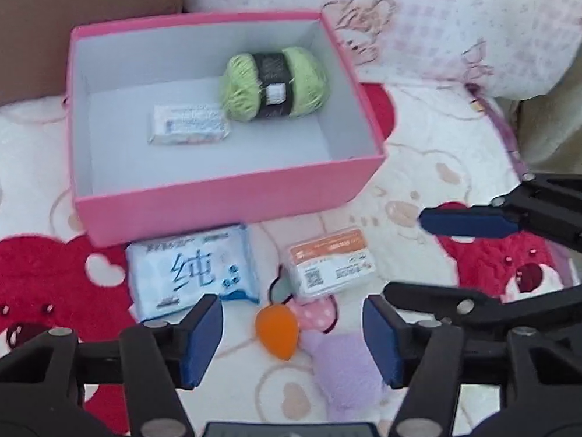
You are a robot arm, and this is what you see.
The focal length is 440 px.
<question>To push the blue-and-white wipes pack toward the orange sponge, which side of the blue-and-white wipes pack does my hand go on, left or right, from the camera's view?
A) right
B) left</question>
<answer>B</answer>
<question>Suppose wrapping paper unrolled sideways across the frame reached the blue-and-white wipes pack first and the orange sponge second. Which edge, right or left, did it start at?
A) left
B) right</question>
<answer>A</answer>
